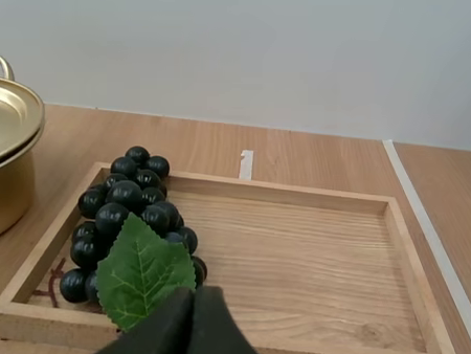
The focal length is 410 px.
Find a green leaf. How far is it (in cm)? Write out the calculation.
Position in the image: (143, 267)
Edges: (115, 323), (167, 243)
Span in the image = √((167 − 115)² + (323 − 243)²) = 95 px
Physical span ≈ 4.9 cm
Distance = focal length × physical span ÷ span in the image = 410 × 4.9 ÷ 95 = 21.1 cm
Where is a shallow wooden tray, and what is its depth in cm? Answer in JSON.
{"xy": [318, 270], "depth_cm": 29.2}
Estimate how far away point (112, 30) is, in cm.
43.3
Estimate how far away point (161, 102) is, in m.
0.48
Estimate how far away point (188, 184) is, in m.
0.35
